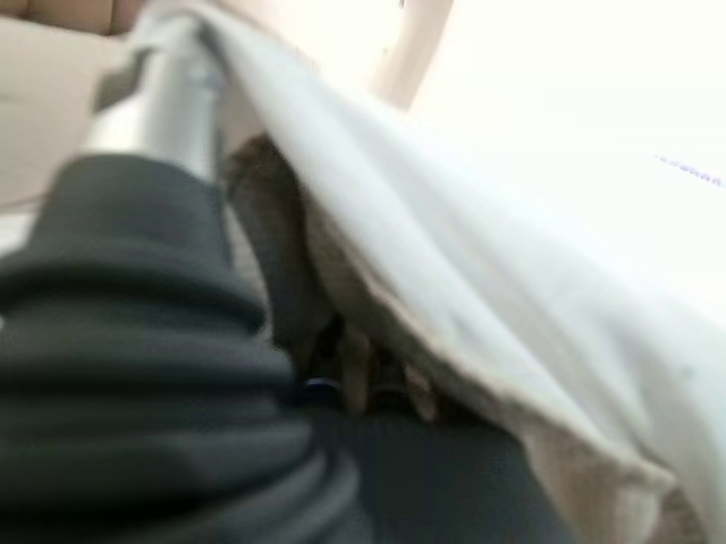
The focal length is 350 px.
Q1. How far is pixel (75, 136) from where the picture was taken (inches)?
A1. 22.9

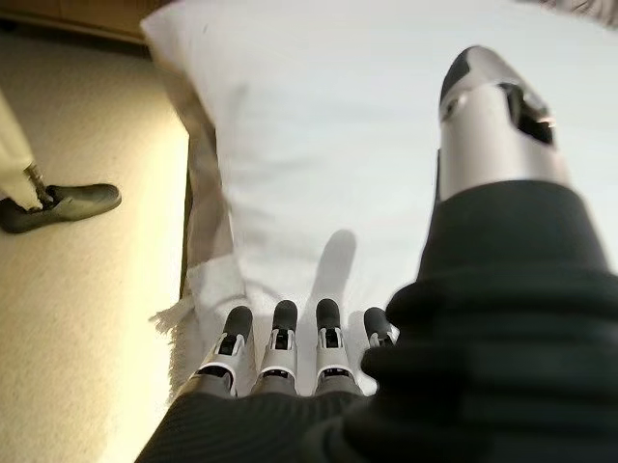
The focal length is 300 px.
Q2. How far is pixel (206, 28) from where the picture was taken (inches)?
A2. 11.8

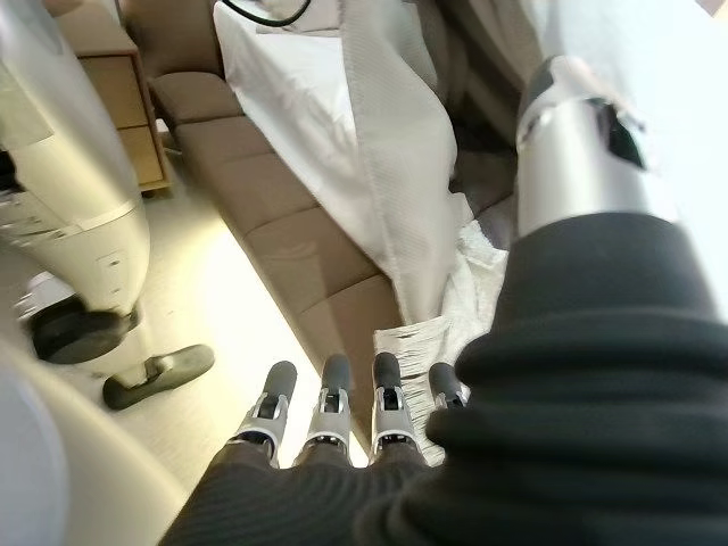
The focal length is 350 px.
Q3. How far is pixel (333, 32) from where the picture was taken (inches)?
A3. 33.6

